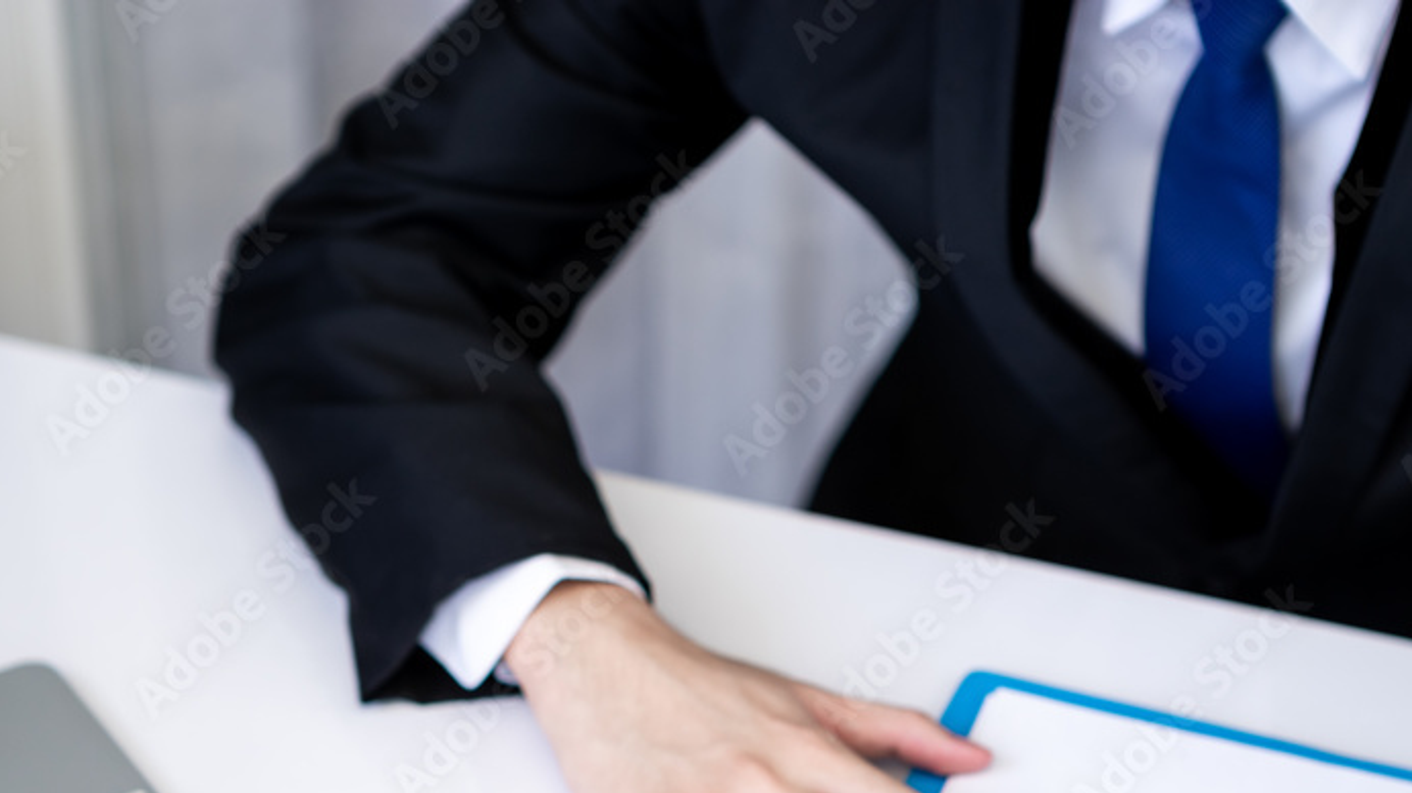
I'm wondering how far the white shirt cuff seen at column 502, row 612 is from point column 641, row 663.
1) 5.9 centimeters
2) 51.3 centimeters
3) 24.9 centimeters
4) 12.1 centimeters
1)
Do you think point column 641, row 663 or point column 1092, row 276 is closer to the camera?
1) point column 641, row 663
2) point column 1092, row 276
1)
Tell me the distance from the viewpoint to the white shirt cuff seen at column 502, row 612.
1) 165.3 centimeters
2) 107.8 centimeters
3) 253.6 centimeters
2)
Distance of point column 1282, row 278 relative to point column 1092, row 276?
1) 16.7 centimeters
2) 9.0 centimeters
2)
